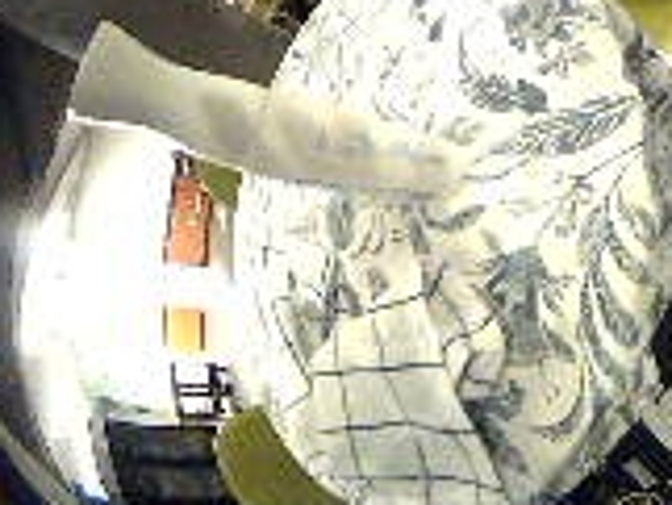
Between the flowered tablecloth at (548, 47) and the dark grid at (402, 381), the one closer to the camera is the flowered tablecloth.
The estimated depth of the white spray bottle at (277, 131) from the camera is 18cm.
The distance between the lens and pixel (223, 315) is 422cm.
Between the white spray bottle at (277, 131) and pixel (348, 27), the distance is 41cm.
